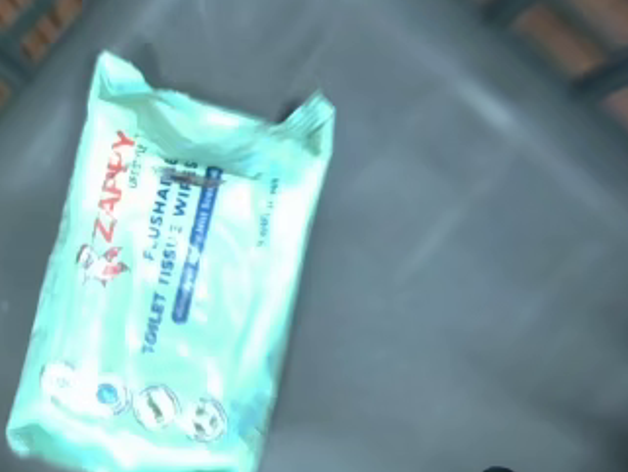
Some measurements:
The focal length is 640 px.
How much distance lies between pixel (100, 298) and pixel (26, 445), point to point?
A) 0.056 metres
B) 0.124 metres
A) 0.056 metres
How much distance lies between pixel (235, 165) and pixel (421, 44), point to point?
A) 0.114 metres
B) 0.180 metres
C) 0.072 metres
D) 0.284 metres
C) 0.072 metres
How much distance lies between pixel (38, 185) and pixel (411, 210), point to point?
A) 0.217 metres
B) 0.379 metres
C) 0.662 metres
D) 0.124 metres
D) 0.124 metres
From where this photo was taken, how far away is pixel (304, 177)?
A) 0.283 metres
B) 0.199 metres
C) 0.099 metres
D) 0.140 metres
B) 0.199 metres
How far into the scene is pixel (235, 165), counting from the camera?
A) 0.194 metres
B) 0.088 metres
A) 0.194 metres
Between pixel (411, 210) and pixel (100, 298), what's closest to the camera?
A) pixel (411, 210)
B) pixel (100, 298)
B) pixel (100, 298)
